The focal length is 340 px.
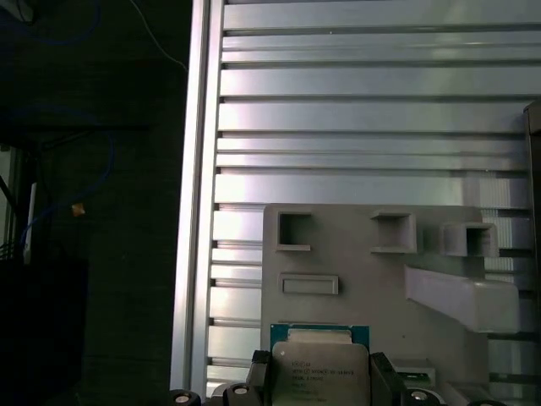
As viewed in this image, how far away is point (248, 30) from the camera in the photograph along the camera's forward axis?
0.376 m

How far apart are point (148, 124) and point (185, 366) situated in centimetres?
109.2

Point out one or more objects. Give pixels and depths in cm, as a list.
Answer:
- cpu (320,359): 13.2 cm
- grey fixture plate (363,263): 33.1 cm

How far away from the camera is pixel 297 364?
0.132 meters

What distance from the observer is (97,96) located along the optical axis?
1280 mm

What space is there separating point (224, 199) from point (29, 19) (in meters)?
1.545

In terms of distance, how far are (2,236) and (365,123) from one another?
123.3 cm

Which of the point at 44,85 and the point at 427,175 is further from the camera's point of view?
the point at 44,85

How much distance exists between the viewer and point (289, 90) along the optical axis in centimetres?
36.2

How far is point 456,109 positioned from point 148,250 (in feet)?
3.619

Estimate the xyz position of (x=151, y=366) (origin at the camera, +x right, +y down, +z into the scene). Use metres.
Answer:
(-0.418, 0.559, 1.163)

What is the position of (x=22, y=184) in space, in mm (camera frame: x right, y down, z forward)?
(-865, -78, 1150)

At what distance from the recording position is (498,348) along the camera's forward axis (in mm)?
319

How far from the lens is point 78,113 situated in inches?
50.34

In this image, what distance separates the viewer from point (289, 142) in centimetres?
35.8

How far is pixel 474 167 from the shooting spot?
1.108ft

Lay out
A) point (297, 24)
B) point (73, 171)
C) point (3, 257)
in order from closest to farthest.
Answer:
point (297, 24) → point (3, 257) → point (73, 171)
